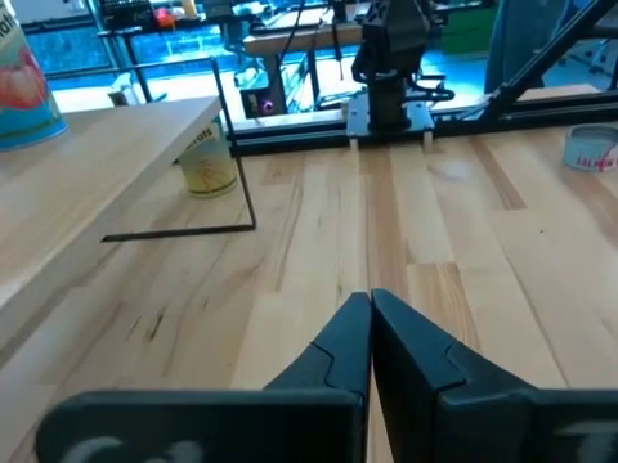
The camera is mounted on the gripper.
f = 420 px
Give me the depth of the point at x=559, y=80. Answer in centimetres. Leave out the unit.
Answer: 310
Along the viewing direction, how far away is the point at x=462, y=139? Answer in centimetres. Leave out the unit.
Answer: 59
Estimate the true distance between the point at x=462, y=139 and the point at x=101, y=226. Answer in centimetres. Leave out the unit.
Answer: 51
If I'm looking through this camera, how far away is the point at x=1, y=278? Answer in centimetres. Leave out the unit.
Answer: 17
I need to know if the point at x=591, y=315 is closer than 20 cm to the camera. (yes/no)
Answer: No.
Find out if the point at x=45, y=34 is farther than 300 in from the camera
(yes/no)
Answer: No.
